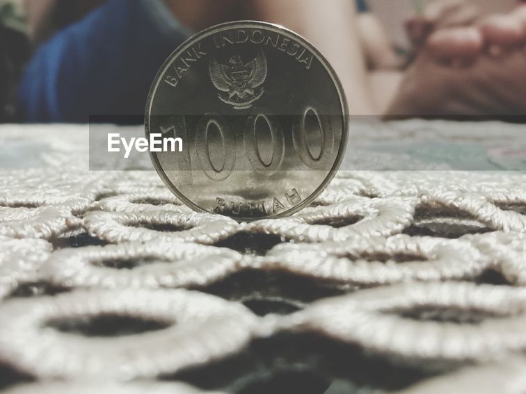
Q1. How wide is the silver coin at (247, 121), for grasping purposes? Use cm.
A1. 2.4 centimetres

